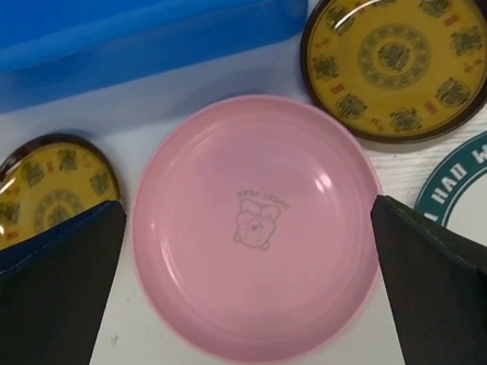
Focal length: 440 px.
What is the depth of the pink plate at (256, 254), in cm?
32.6
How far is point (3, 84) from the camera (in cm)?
36.7
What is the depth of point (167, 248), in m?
0.364
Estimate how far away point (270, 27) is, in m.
0.339
